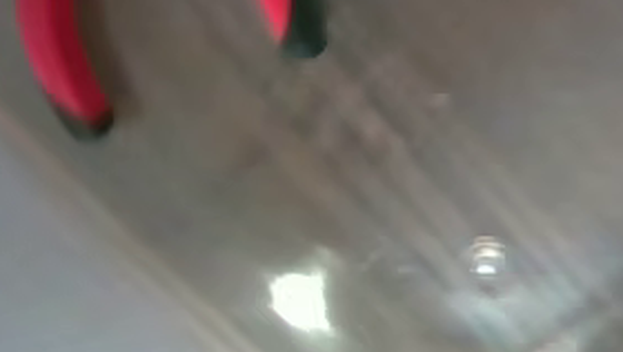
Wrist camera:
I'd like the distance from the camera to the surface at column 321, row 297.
About 8.8 inches

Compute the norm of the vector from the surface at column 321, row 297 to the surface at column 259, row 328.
About 1.0 inches

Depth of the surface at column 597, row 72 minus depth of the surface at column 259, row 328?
About -2.2 inches

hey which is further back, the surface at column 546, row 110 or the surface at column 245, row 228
The surface at column 245, row 228

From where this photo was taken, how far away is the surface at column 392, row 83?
About 7.5 inches

